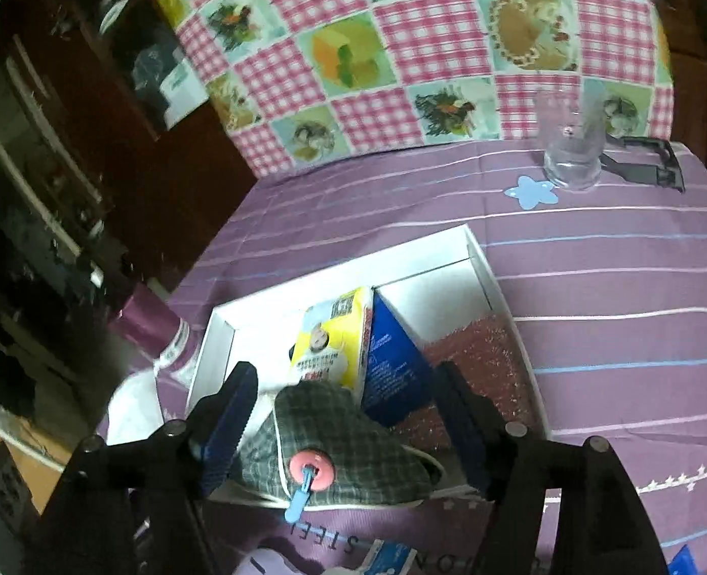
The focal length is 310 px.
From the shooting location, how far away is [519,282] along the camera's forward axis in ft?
0.772

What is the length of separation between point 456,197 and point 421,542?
0.338 metres

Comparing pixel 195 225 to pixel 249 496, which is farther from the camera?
pixel 195 225

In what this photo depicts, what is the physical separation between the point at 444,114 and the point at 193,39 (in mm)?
436

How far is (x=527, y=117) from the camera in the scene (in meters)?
0.344

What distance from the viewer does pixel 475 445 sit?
0.074 m

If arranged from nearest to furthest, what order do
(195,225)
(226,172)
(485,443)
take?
(485,443) < (226,172) < (195,225)

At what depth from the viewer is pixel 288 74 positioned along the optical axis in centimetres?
39.2

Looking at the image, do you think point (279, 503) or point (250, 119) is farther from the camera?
point (250, 119)

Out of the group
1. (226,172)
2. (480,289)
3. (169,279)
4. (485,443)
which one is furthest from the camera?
(169,279)

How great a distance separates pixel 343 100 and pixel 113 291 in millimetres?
404

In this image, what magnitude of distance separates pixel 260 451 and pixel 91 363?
266.1cm

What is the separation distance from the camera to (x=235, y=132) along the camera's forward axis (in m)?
0.518

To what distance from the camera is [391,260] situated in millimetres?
274

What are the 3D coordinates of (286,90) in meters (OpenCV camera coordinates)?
(-0.104, -0.315, 0.419)

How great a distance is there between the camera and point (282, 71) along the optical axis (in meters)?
0.387

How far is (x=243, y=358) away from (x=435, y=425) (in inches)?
8.36

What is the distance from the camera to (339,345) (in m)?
0.220

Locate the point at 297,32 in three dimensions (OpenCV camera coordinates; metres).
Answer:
(-0.075, -0.355, 0.321)

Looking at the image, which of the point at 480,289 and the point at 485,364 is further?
the point at 480,289

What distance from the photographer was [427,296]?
0.870ft

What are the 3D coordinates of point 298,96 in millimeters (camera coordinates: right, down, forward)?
(-87, -307, 426)

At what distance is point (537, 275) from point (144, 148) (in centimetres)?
91.5
